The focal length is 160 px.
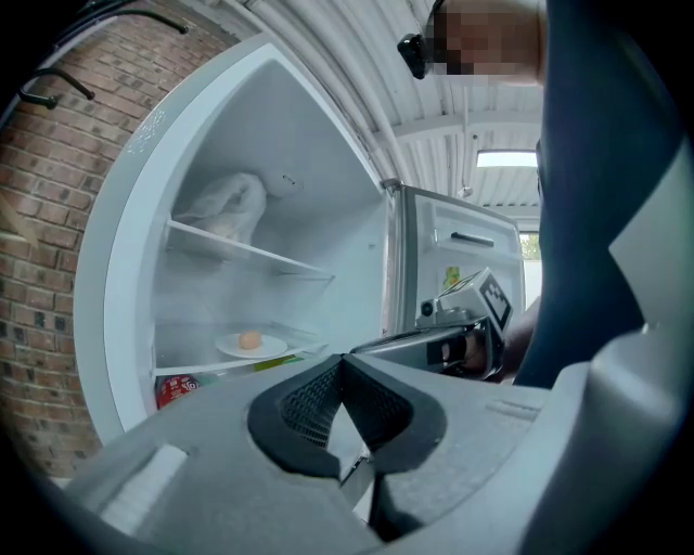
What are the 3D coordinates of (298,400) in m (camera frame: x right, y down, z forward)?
(-0.023, 0.059, 0.065)

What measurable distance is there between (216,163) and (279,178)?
155mm

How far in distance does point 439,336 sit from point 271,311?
24.08 inches

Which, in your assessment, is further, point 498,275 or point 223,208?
point 498,275

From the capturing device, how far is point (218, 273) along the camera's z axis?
43.2 centimetres

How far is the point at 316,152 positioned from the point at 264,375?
0.372 m

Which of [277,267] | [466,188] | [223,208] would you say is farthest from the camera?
[466,188]

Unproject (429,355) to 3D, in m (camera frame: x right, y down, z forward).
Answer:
(0.067, 0.064, 0.116)

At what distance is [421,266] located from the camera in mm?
378

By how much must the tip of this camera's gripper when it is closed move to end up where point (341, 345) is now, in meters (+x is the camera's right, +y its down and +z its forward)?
(-0.025, 0.143, 0.333)

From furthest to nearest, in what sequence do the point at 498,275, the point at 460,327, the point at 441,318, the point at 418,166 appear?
1. the point at 418,166
2. the point at 498,275
3. the point at 441,318
4. the point at 460,327

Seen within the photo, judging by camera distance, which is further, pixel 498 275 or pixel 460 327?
pixel 498 275

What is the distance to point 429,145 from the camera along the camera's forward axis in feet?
4.789

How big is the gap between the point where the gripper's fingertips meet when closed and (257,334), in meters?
0.295

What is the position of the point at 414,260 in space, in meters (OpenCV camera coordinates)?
(0.166, -0.038, 0.383)

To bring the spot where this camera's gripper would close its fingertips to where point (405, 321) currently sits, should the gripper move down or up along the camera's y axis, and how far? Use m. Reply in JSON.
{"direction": "down", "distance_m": 0.053}

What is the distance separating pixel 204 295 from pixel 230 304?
9.0 cm

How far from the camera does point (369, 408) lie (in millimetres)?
76

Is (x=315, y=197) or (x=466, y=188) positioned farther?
(x=466, y=188)

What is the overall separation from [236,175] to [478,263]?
63.7 centimetres

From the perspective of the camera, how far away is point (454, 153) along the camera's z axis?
1.469 m

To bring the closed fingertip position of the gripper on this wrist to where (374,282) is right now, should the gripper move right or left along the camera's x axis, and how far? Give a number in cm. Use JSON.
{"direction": "right", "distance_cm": 6.4}

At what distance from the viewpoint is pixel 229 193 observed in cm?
28.6

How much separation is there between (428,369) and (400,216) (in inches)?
15.40

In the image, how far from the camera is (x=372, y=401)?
74 millimetres

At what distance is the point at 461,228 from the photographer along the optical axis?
0.386m

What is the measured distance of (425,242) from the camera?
38.2 centimetres
